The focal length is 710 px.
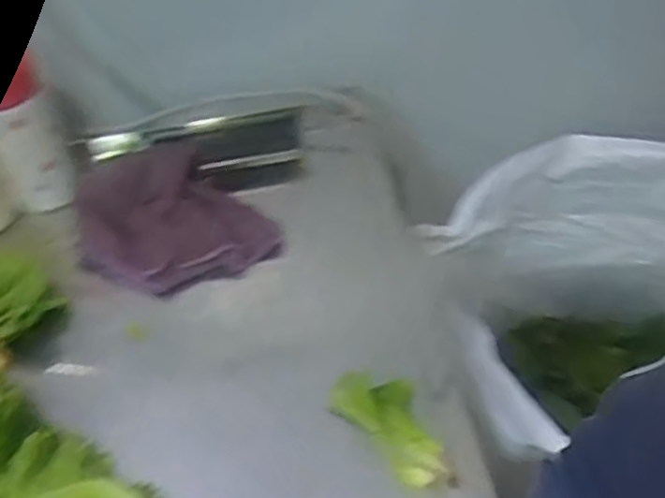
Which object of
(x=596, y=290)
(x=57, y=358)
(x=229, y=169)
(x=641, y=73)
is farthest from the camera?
(x=641, y=73)

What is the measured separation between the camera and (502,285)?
3.017ft

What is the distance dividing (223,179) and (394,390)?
30.8cm

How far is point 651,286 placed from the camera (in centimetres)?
86.3

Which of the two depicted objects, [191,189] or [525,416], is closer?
[525,416]

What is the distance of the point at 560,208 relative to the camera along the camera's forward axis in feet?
2.652

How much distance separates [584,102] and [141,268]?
2.755ft

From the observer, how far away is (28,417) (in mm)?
525

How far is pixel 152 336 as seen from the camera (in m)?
0.628

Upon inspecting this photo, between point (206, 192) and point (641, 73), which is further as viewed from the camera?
point (641, 73)

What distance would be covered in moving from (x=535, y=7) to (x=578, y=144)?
1.132 ft

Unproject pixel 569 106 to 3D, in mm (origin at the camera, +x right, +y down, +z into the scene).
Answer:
(408, -245, 1213)

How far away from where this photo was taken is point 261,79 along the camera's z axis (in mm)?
1013

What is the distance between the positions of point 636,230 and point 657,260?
5.1cm

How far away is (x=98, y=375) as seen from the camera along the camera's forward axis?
61.5 centimetres

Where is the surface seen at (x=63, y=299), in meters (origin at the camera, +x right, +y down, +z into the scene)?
(-0.240, 0.045, 0.630)

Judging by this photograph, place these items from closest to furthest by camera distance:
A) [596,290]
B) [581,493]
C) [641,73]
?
1. [581,493]
2. [596,290]
3. [641,73]

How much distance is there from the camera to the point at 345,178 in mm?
701

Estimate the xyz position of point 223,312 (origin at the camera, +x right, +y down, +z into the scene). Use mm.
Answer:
(-98, 57, 635)

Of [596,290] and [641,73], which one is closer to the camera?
[596,290]

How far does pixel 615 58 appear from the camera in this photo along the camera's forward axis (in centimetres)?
101.8

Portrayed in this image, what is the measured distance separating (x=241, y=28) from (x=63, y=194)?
39.9cm

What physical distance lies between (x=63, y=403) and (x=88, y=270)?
0.399 feet
